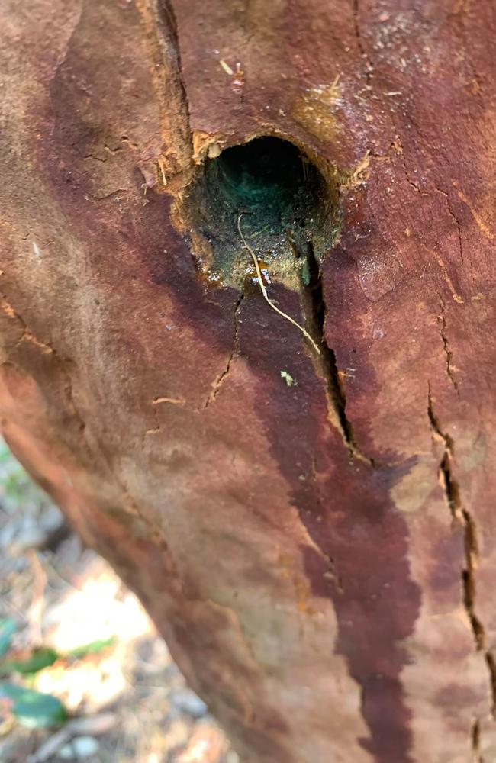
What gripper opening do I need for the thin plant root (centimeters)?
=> Just about 0.1cm.
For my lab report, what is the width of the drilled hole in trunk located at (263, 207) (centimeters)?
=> That'd be about 3.6cm.
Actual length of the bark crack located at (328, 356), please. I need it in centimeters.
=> It comes to about 5.4cm.
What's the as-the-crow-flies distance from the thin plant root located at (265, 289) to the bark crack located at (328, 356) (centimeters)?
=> Roughly 2.4cm in a straight line.
